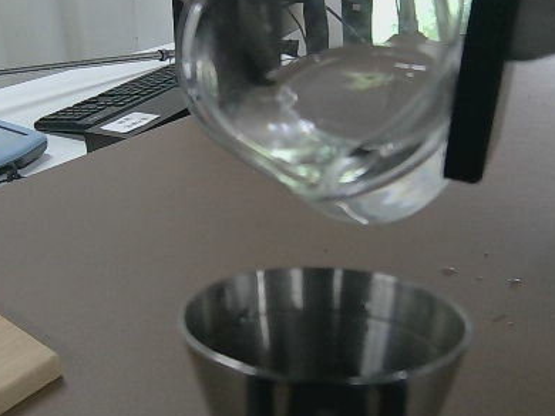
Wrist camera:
Query: I need to know if the tumbler @ (328, 71) is closer than 0.2 m to the camera.
Result: yes
Query: Is the point at (67, 230) more distant from the camera than 0.97 m?
Result: no
Query: Determine the distance from the tumbler @ (328, 71) to the point at (362, 405).
Result: ~0.084 m
Query: Judge whether the point at (164, 94) lies more than 2 m away from the camera.
Result: no
Query: Guess how far the point at (470, 364) is from the lens.
Result: ~0.415 m
Query: What's the distance to the point at (353, 198) from the camera position?
Result: ~0.157 m
Query: Depth to the point at (234, 324), please.
Result: ~0.121 m
